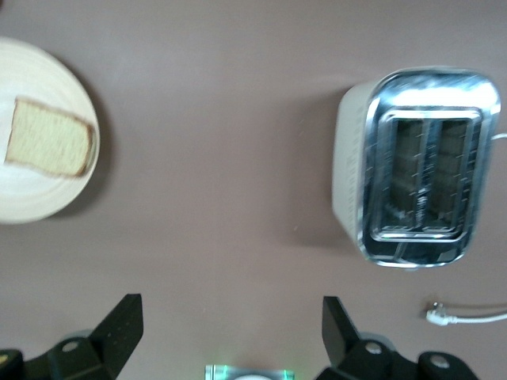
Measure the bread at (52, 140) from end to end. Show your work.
True size ≈ 14.3 cm
Edges: (12, 129), (91, 152)
Size in pixels = √((91 - 12)² + (152 - 129)²) = 82 px
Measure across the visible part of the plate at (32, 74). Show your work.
True size ≈ 28.5 cm
Edges: (49, 55), (49, 214)
Size in pixels = 214 - 55 = 159 px
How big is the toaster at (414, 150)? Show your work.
True size ≈ 25.0 cm
Edges: (400, 266), (424, 68)
Size in pixels = √((424 - 400)² + (266 - 68)²) = 199 px
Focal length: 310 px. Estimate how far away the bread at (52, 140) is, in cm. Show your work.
Depth = focal length · true size / size in pixels = 310 · 14.3 / 82 = 54.1 cm
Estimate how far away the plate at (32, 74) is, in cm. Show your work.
Depth = focal length · true size / size in pixels = 310 · 28.5 / 159 = 55.6 cm
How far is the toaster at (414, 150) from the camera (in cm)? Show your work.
Depth = focal length · true size / size in pixels = 310 · 25.0 / 199 = 38.9 cm
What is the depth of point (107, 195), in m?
0.586
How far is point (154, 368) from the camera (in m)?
0.673
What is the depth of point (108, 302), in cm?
63.7
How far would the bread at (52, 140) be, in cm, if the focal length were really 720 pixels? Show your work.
Depth = focal length · true size / size in pixels = 720 · 14.3 / 82 = 125.6 cm
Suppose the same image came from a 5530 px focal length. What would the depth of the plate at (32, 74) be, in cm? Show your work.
Depth = focal length · true size / size in pixels = 5530 · 28.5 / 159 = 991.2 cm
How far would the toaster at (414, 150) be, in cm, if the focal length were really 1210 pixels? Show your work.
Depth = focal length · true size / size in pixels = 1210 · 25.0 / 199 = 152.0 cm
